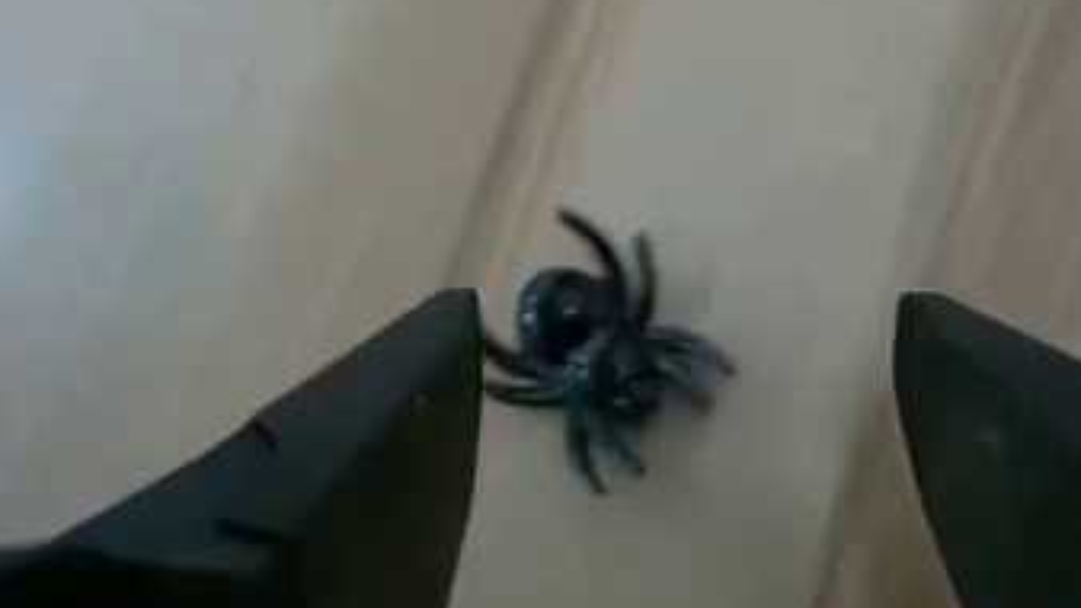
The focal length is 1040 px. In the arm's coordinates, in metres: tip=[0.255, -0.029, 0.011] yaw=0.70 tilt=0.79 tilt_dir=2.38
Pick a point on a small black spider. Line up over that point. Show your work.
Small black spider: at (602, 344)
Where the gripper would land: (700, 382)
Gap right in the picture ~ -0.012 m
Gap up in the picture ~ 0.005 m
Picture right, in the arm's axes = (cos(yaw), sin(yaw)) = (cos(0.70), sin(0.70)) = (0.765, 0.644)
Picture up, in the arm's axes = (-sin(yaw), cos(yaw)) = (-0.644, 0.765)
Move = gap right * picture right + gap up * picture up = -0.012 * (0.765, 0.644) + 0.005 * (-0.644, 0.765) = (-0.012, -0.004) m
Target = tip + move = (0.255, -0.029) + (-0.012, -0.004) = (0.243, -0.033) m
Distance to move = sqrt((-0.012)**2 + (-0.004)**2) = 0.013 m
Lined up before the move (within 0.02 m)? 0.013 < 0.02, so yes
